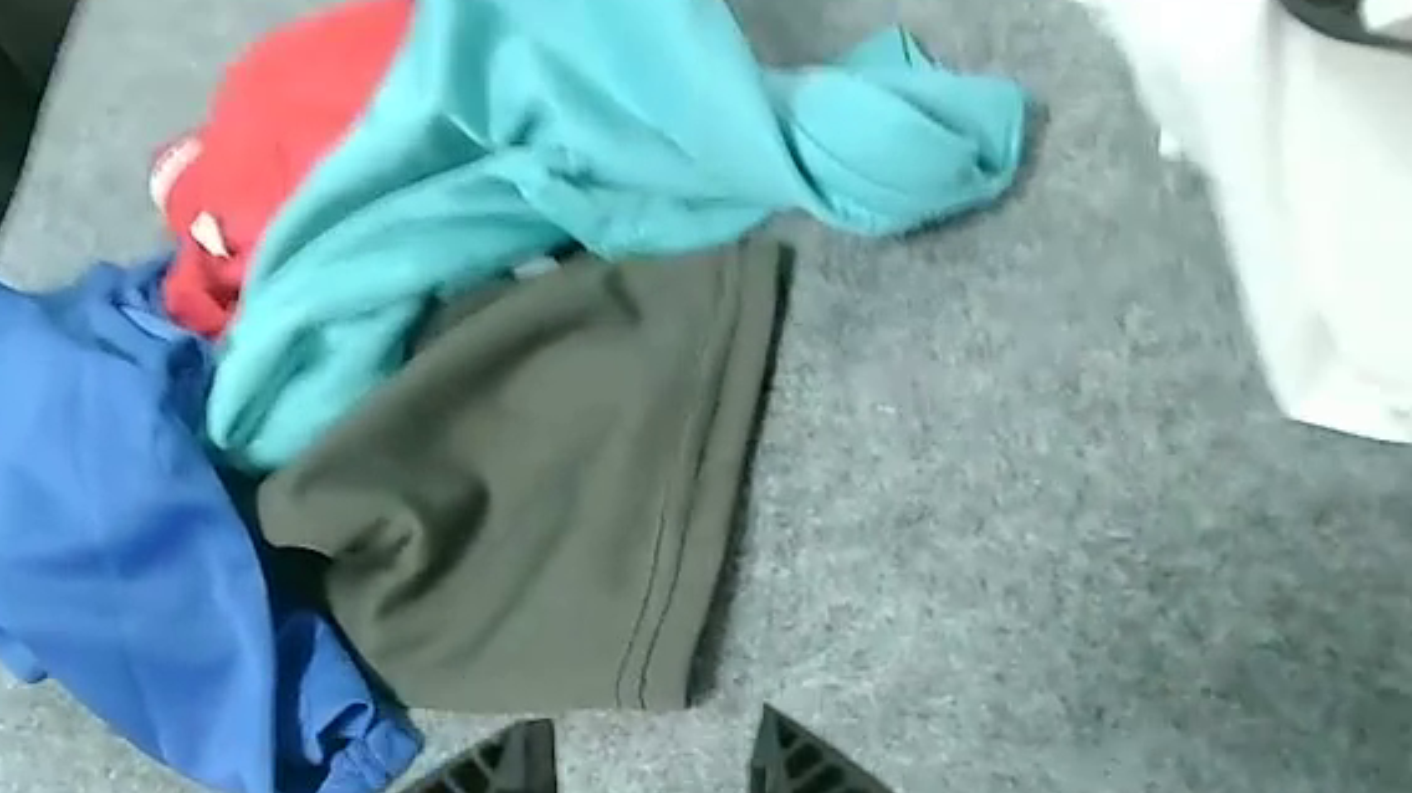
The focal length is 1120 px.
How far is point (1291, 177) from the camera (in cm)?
21.4
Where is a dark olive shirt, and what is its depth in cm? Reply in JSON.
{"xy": [538, 485], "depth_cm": 33.4}
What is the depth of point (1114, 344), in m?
0.289
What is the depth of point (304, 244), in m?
0.347
